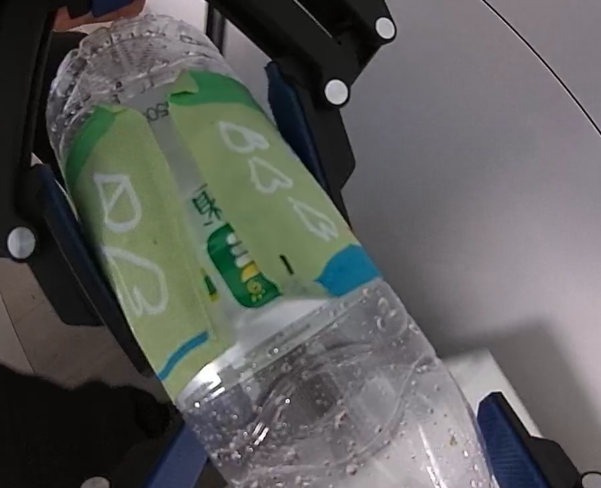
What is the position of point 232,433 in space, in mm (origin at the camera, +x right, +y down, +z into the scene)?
(-16, 41, 83)

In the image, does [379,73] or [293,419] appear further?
[379,73]

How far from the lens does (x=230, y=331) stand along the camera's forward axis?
0.09 m

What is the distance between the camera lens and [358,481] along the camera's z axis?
81 millimetres

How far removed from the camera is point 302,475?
0.268 feet

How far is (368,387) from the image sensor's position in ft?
0.28

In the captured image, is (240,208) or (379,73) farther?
(379,73)

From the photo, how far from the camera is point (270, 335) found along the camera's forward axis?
84 mm

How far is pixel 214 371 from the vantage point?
0.09 meters

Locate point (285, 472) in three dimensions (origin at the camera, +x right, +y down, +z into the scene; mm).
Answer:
(-4, 51, 82)

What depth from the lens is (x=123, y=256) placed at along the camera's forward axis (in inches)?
3.69

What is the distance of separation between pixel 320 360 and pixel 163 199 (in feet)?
0.17

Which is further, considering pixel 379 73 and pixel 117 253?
pixel 379 73

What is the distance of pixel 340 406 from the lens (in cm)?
8.3

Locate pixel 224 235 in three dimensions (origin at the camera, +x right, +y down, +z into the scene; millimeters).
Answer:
(-17, -2, 89)

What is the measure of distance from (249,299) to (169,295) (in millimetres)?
19

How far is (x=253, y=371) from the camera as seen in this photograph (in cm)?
8.4

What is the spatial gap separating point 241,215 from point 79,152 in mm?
53

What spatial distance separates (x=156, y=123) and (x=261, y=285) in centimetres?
4.8

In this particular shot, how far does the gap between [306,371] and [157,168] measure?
0.06 m

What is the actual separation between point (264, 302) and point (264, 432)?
29mm
